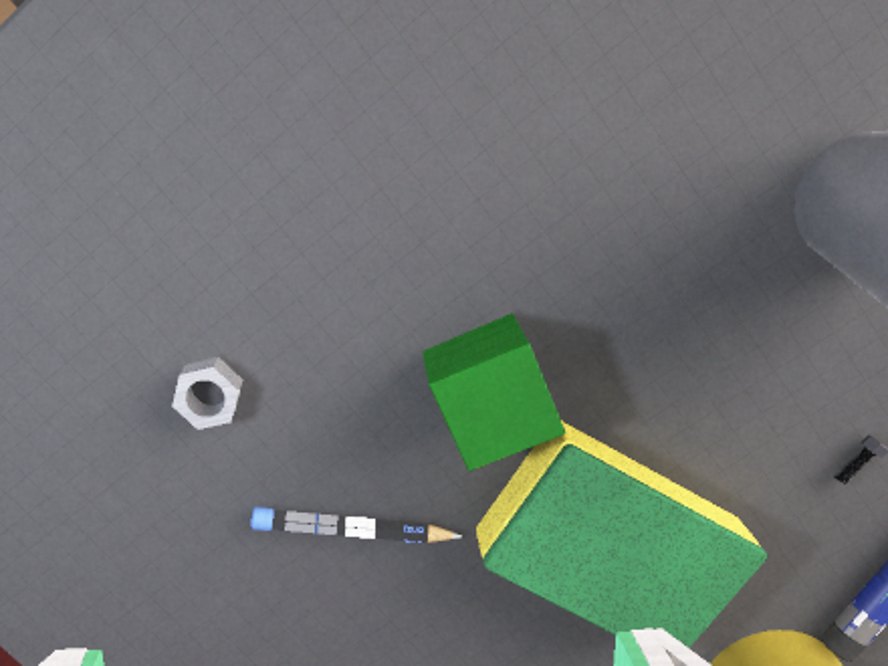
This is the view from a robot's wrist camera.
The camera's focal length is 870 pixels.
Q: Say whether the bolt is left of the gripper.
A. No
B. Yes
A: A
Q: Along the gripper's forward direction, how far do the fingertips have left to the bolt?
A. 49 centimetres
B. 25 centimetres
A: B
Q: Does the block at [491, 392] lie on the left-hand or right-hand side of the gripper?
A. left
B. right
A: B
Q: Where do I need to move, side to side and up and down, to be pointing at the cup at [876, 216]?
A. 17 centimetres to the left, 3 centimetres up
B. 17 centimetres to the right, 3 centimetres up
C. 17 centimetres to the left, 3 centimetres down
D. 17 centimetres to the right, 3 centimetres down
A: B
